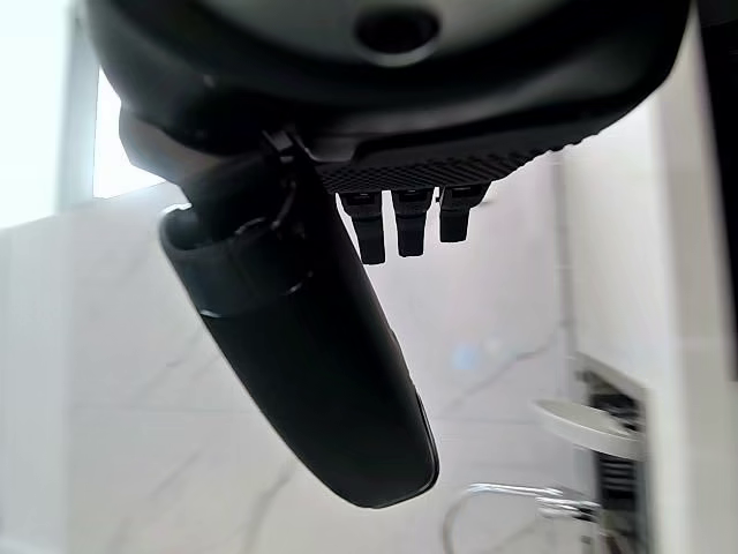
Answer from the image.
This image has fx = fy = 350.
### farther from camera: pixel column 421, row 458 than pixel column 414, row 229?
Nope.

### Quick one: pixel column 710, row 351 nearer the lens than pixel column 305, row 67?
Nope.

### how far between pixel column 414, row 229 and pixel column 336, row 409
That's roughly 0.112 m.

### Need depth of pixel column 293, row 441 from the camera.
It's roughly 0.076 m from the lens.

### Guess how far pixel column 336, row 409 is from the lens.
Looks like 0.072 m.

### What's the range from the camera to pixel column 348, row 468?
Somewhere near 0.081 m.

